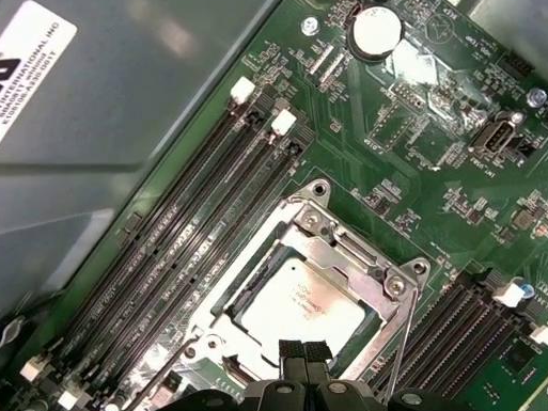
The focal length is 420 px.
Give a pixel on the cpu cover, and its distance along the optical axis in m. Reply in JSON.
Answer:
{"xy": [356, 255], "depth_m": 0.180}

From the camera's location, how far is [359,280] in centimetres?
17.9

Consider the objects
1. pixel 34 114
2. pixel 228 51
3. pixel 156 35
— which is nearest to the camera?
pixel 34 114

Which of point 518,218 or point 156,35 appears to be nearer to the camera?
point 156,35

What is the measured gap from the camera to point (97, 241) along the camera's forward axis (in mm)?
193

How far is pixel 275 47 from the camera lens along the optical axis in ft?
0.586

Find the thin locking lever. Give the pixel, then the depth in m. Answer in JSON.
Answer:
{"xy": [405, 337], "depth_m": 0.173}

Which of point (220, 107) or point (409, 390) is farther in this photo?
point (220, 107)

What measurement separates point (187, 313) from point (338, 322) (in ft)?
0.219

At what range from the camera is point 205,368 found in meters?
0.193

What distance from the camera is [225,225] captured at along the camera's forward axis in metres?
0.185

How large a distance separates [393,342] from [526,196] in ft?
0.281

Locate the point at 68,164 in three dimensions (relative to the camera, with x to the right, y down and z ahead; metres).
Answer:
(-0.058, -0.012, 0.120)

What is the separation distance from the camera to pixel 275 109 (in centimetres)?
16.7

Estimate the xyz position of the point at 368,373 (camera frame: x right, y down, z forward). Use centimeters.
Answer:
(4.2, 7.5, 19.0)

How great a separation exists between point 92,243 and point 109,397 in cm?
6.9

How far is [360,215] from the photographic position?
0.603 ft

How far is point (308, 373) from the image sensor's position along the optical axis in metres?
0.132
